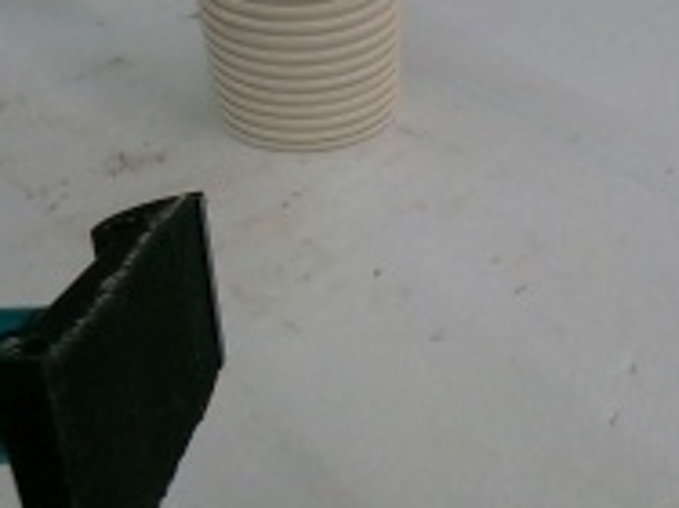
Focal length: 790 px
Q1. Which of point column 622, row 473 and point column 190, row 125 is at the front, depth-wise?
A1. point column 622, row 473

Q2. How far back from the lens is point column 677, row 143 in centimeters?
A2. ~29.1 centimetres

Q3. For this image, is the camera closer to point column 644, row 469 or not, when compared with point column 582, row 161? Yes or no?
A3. yes

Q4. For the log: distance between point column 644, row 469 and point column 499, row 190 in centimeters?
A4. ~11.7 centimetres

